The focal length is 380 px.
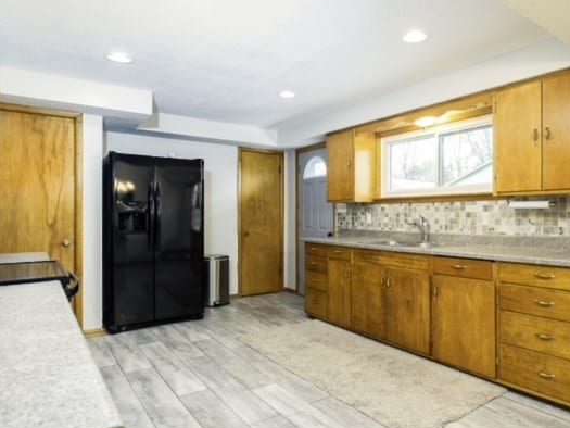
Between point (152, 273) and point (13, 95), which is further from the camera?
point (152, 273)

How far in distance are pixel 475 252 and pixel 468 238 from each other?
65 centimetres

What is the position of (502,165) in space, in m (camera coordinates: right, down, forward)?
(1.57, -0.35, 2.77)

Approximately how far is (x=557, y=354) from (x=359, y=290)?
1.58 metres

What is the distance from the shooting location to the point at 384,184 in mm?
4096

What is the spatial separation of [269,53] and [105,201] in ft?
7.14

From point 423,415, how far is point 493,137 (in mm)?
1994

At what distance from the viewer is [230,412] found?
86.1 inches

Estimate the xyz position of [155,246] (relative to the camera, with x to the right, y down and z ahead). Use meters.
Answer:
(-1.30, 0.32, 3.74)

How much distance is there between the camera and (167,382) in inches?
100

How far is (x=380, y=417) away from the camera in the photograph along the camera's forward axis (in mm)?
2134

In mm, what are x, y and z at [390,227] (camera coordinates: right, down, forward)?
(1108, 143, 3986)

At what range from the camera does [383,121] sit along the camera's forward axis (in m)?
3.69

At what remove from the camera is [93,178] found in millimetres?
3590

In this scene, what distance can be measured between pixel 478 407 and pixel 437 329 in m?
0.68

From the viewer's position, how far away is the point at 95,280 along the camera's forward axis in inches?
142

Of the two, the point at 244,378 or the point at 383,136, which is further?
the point at 383,136

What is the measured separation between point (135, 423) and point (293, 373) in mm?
1107

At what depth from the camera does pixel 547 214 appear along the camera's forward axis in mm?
2767

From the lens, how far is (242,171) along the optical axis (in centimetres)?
522

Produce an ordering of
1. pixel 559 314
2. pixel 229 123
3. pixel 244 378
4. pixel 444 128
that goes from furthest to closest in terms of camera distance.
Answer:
pixel 229 123 > pixel 444 128 > pixel 244 378 > pixel 559 314

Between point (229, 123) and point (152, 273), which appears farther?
point (229, 123)

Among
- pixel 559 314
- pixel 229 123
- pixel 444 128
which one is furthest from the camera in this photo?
pixel 229 123
